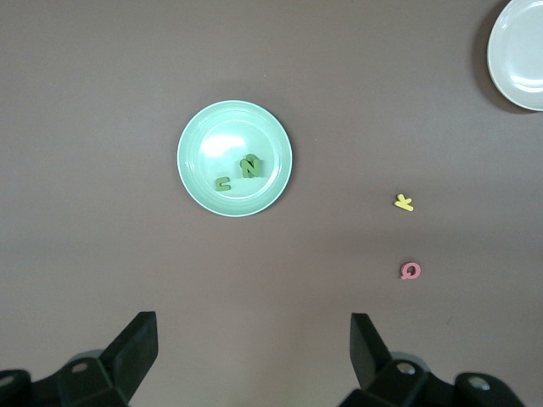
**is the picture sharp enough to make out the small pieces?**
yes, the small pieces look fairly clear.

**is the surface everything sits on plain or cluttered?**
plain

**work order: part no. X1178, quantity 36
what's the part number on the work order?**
it's X1178

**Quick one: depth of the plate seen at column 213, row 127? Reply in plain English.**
I'd say 57.6 cm.

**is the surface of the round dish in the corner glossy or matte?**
glossy

